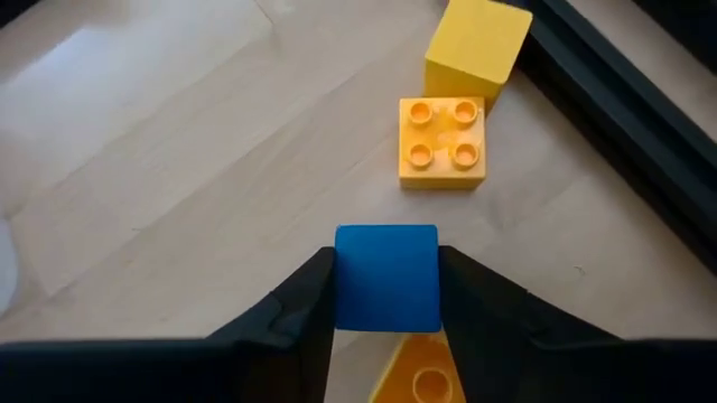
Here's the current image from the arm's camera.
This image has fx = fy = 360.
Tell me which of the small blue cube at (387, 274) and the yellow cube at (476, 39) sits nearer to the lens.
The small blue cube.

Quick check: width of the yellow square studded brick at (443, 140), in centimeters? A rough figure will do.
About 3 cm.

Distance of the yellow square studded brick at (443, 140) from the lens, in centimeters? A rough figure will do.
About 14 cm.

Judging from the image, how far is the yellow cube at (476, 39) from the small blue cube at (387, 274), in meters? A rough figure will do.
About 0.09 m.

